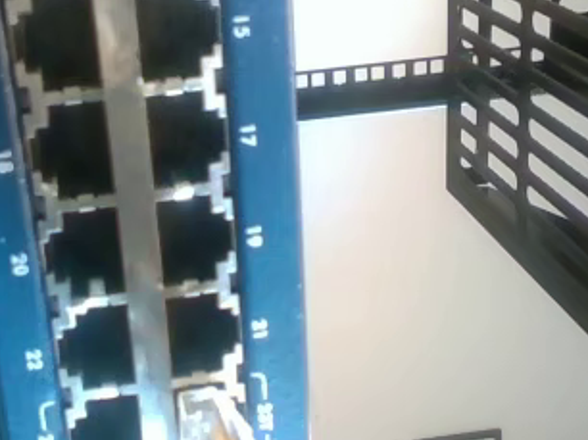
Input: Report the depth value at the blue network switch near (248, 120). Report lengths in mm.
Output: That's 153 mm.
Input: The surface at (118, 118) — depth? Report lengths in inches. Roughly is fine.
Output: 6 in.
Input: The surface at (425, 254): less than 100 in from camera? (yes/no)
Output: No
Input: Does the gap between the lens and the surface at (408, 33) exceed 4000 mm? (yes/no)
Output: No
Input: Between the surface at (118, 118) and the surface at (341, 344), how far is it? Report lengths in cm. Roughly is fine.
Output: 433 cm or so.
